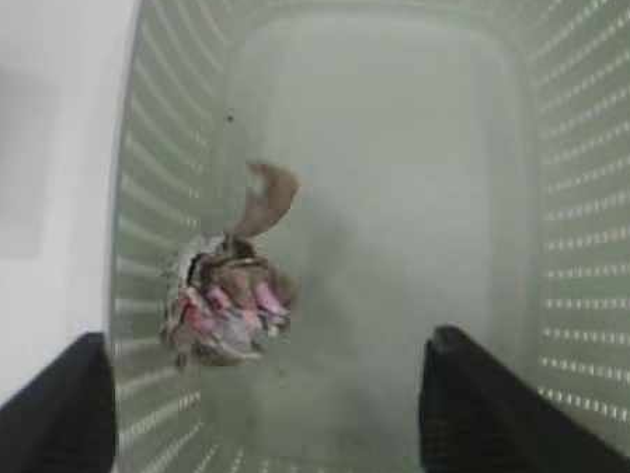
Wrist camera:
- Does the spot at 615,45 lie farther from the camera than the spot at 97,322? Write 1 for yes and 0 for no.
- 0
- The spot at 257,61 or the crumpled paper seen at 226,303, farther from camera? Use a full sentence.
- Between the crumpled paper seen at 226,303 and the spot at 257,61, the one that lies farther from the camera is the spot at 257,61.
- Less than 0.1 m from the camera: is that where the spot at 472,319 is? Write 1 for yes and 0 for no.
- 0
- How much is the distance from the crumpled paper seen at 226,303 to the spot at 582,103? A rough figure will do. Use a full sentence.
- The spot at 582,103 lies at a distance from the crumpled paper seen at 226,303 of about 0.14 m.
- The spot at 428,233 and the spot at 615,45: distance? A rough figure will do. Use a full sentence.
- The spot at 428,233 and the spot at 615,45 sit about 0.09 m from each other.
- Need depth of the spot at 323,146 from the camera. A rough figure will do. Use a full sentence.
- The distance between the lens and the spot at 323,146 is 0.28 m.
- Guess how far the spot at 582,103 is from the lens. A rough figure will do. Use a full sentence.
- Looking through the camera, the spot at 582,103 is about 0.24 m away.
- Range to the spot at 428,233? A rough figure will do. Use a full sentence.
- Along the camera's viewing axis, the spot at 428,233 is 0.27 m out.
